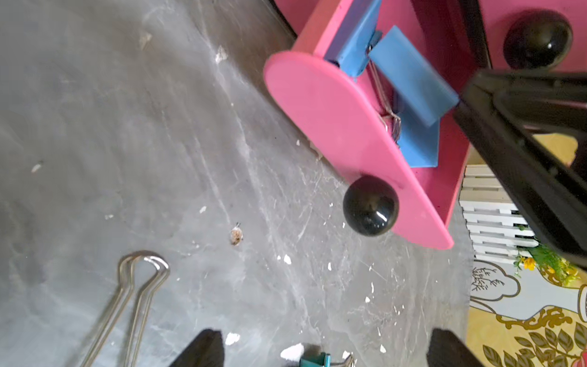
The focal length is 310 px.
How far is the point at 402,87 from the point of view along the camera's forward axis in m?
0.18

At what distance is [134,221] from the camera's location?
0.16m

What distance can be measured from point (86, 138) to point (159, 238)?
0.06 metres

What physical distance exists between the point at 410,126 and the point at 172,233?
0.527ft

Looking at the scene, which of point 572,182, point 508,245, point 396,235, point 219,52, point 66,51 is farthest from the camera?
point 508,245

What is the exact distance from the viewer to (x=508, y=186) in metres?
0.14

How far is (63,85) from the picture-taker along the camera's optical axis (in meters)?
0.14

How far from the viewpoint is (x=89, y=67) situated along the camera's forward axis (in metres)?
0.14

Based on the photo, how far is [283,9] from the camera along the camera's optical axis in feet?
0.69

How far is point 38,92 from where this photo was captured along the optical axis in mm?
131

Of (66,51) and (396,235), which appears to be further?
(396,235)

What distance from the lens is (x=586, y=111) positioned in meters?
0.13

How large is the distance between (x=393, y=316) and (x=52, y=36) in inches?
15.00

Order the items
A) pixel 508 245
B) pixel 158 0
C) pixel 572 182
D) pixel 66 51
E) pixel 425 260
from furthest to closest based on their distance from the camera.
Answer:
pixel 508 245 → pixel 425 260 → pixel 158 0 → pixel 66 51 → pixel 572 182

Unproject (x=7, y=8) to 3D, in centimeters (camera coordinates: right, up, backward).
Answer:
(-10.6, 6.2, -12.4)

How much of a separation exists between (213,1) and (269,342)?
21.1 centimetres

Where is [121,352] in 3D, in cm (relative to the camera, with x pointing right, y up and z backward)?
(-7.9, -7.4, -15.5)

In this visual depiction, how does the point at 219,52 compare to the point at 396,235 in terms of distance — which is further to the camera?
the point at 396,235

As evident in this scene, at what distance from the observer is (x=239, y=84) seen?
200 millimetres

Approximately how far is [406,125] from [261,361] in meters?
0.18

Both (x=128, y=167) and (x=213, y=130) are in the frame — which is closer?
(x=128, y=167)

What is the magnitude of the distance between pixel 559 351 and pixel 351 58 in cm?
74.2

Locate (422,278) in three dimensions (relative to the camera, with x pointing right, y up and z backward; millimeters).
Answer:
(189, -129, -436)
